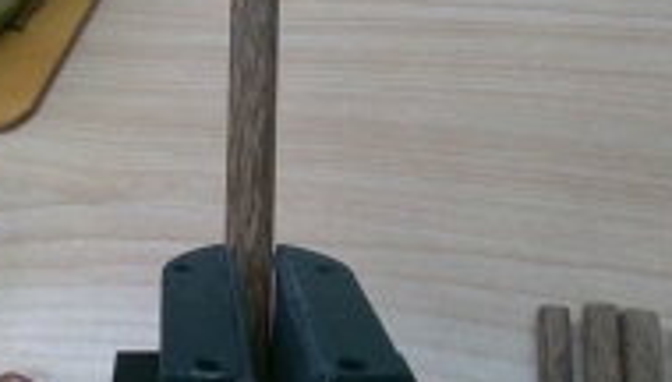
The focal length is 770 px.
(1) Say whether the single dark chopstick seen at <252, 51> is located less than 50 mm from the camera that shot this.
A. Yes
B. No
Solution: B.
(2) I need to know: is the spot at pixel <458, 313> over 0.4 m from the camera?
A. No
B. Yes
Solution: A.
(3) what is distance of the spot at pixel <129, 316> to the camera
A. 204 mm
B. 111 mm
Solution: A.
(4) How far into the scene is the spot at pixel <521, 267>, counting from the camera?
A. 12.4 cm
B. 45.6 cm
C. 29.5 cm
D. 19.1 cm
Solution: D.
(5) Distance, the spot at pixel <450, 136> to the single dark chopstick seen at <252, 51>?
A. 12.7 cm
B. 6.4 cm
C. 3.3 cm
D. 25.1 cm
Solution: A.
